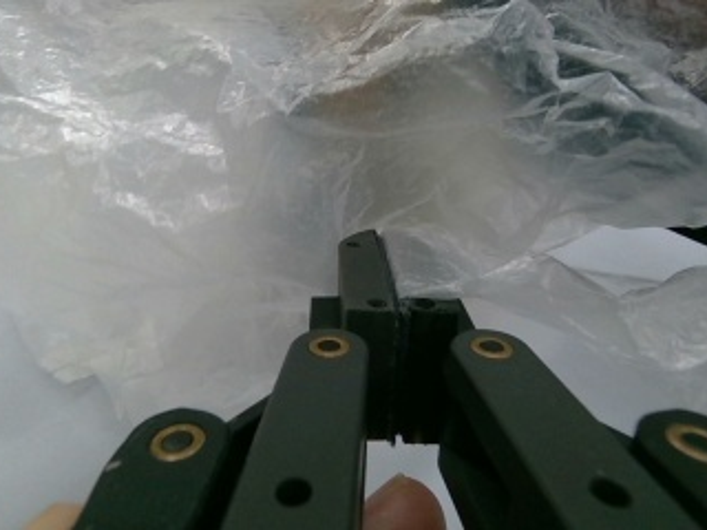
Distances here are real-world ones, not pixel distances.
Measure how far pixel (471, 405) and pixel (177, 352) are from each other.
About 121 mm
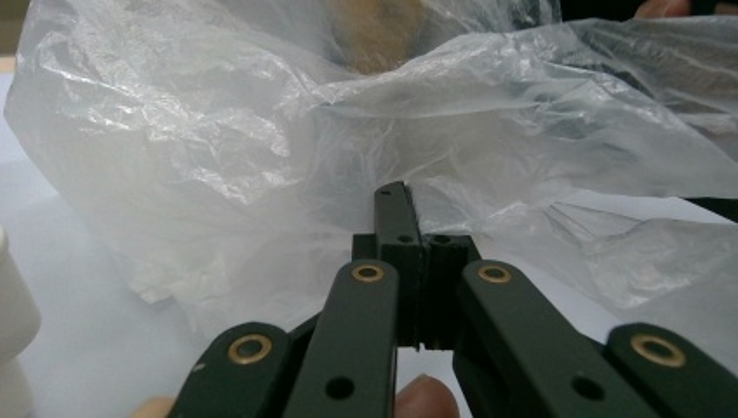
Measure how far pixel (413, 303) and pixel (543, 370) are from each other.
About 36 mm
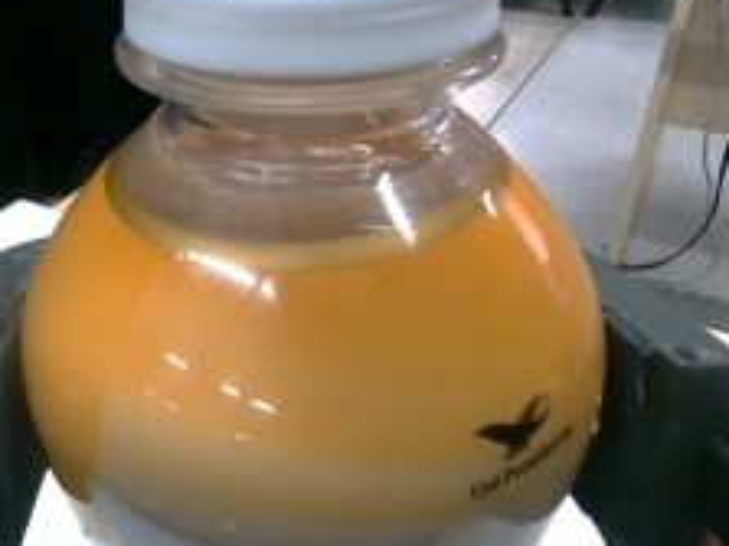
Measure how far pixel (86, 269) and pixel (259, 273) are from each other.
About 21 mm
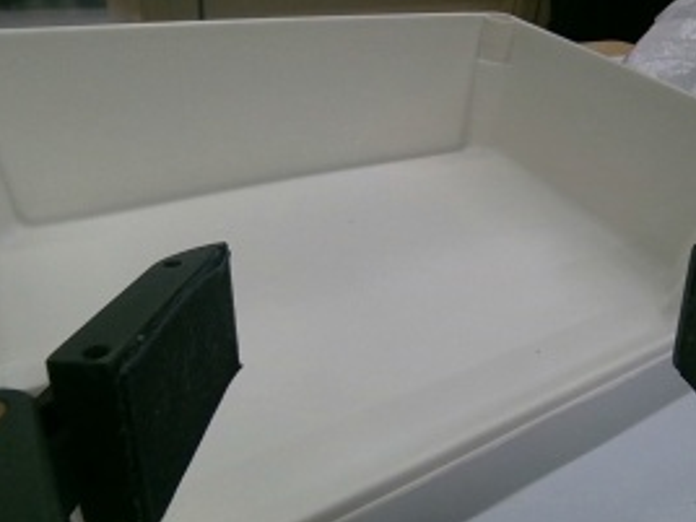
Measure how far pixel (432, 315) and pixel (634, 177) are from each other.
About 127 mm
